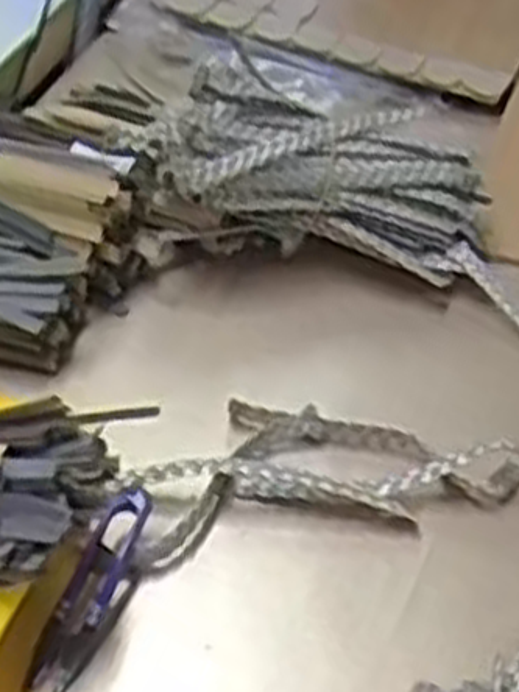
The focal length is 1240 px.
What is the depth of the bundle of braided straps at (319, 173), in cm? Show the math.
Edges: (158, 118), (479, 209)
Actual size ≈ 19.6 cm
Size in the image = √((479 − 158)² + (209 − 118)²) = 334 px
Distance from the camera = focal length × actual size ÷ size in the image = 1240 × 19.6 ÷ 334 = 72.8 cm
